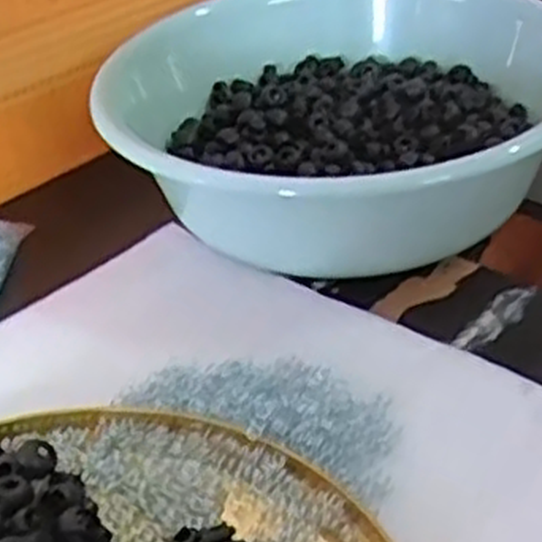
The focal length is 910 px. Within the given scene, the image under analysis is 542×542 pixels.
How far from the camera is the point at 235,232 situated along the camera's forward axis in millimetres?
509

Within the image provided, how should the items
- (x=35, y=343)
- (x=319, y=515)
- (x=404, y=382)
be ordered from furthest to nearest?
1. (x=35, y=343)
2. (x=404, y=382)
3. (x=319, y=515)

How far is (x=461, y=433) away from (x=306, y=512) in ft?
0.27

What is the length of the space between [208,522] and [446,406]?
0.401 ft

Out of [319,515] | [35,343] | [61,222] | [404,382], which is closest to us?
[319,515]

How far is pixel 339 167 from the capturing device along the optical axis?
54.7 centimetres

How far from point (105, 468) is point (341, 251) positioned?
17.6 cm

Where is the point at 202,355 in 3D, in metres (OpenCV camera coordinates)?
(-0.036, 0.044, 0.472)

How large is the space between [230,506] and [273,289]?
6.09 inches

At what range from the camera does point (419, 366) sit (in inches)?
17.54

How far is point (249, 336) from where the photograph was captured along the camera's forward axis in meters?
0.48

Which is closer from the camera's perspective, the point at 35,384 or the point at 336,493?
the point at 336,493

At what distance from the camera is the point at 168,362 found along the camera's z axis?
471 mm

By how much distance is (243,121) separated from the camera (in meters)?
0.59

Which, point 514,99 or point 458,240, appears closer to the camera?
point 458,240

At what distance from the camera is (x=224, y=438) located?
41.6 centimetres

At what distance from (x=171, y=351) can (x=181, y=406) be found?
0.05m

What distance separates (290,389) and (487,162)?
0.482 feet

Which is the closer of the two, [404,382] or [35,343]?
[404,382]

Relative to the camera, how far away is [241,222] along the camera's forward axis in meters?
0.49

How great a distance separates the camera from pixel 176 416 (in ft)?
1.41

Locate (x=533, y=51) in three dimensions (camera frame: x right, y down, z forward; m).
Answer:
(0.178, -0.149, 0.616)

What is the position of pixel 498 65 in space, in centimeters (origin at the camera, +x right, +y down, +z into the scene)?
(15.9, -14.3, 63.5)
